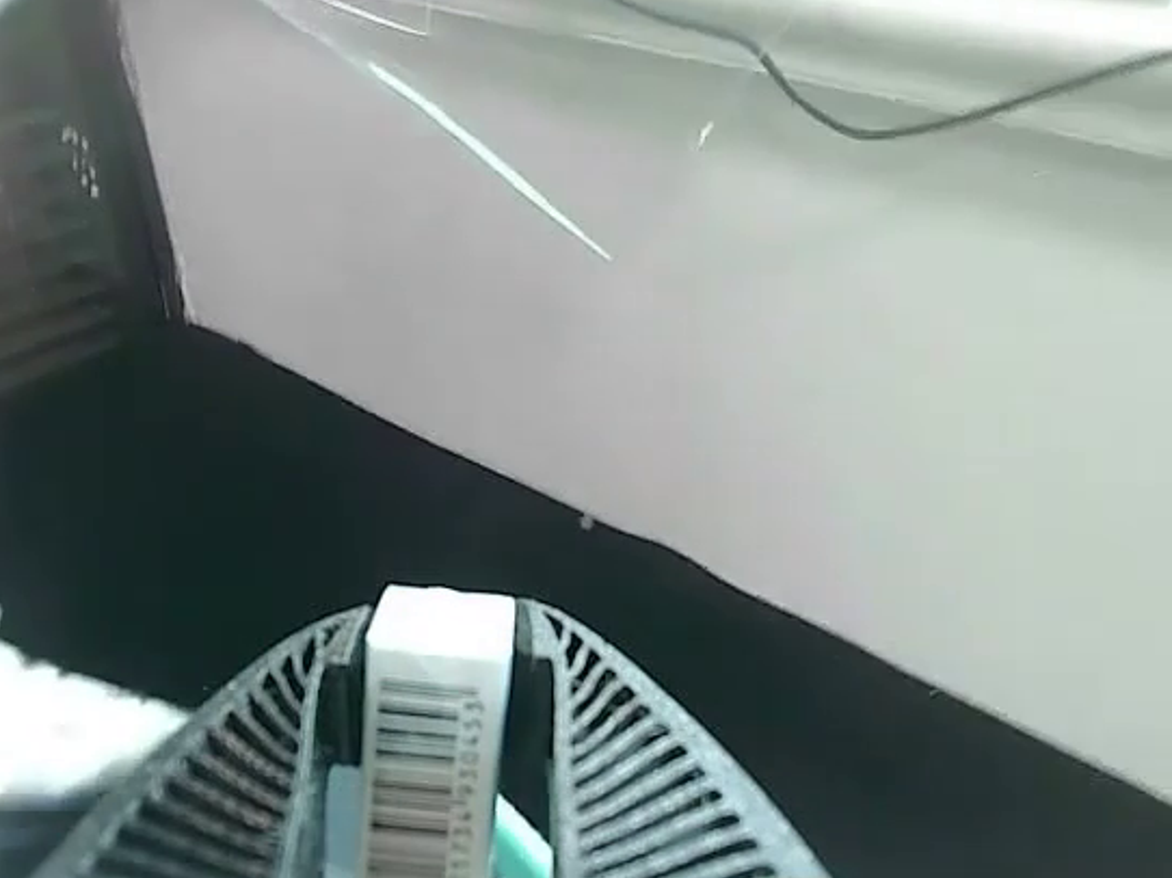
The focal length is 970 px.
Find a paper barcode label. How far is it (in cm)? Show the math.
Pixel: (440, 645)
Edge pixels: (364, 793), (494, 801)
Apparent size = √((494 - 364)² + (801 - 793)²) = 130 px
Actual size ≈ 1.6 cm
Depth = focal length × actual size / apparent size = 970 × 1.6 / 130 = 11.9 cm
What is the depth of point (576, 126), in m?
0.392
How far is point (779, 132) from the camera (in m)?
0.337
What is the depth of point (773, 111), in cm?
33.4
